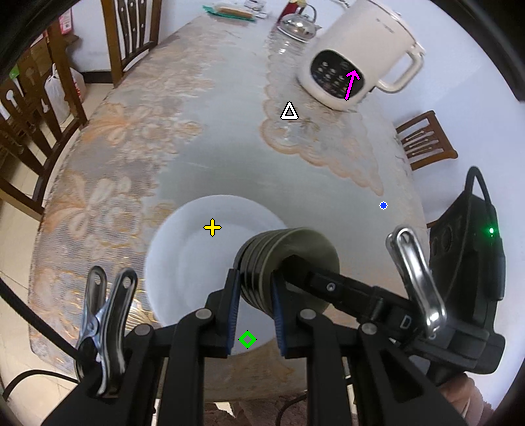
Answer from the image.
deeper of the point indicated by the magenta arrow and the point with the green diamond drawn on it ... the point indicated by the magenta arrow
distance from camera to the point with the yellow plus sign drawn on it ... 187 mm
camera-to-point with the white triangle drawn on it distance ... 325 mm
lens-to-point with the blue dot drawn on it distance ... 358 mm
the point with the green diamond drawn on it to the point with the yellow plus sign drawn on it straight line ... 111 mm
